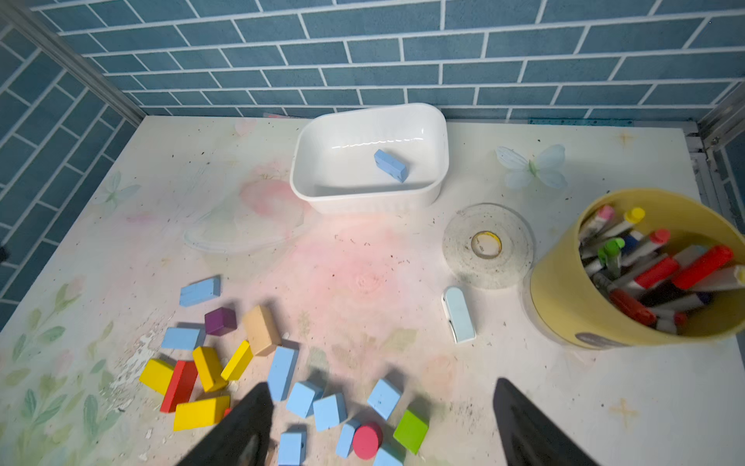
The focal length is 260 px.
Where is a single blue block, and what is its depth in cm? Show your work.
Location: (390, 166)
Edge pixels: (374, 153), (407, 177)
Apparent span = sqrt((407 - 374)^2 + (177 - 153)^2) = 41 px
Physical span: about 7.0 cm
Depth = focal length * physical span / apparent span = 260 * 7.0 / 41 = 44.4 cm
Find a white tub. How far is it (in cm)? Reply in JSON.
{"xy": [363, 199], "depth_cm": 39.2}
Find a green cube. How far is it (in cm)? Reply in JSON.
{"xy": [410, 432], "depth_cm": 29.3}
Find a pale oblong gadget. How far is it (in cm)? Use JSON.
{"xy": [458, 315], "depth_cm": 32.1}
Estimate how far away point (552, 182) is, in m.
0.413
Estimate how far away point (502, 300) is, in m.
0.357
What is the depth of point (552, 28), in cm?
34.8
